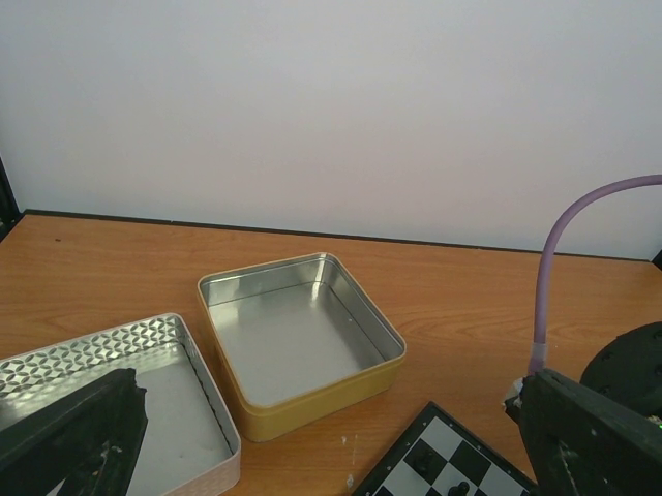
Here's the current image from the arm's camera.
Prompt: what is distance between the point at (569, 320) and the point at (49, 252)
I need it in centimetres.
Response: 74.4 centimetres

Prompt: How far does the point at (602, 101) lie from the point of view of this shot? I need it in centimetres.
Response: 61.3 centimetres

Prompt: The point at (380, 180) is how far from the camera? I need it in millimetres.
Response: 656 millimetres

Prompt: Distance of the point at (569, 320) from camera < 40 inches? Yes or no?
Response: yes

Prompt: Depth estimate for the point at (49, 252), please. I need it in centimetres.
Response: 52.8 centimetres

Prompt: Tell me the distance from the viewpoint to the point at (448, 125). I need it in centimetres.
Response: 61.0 centimetres

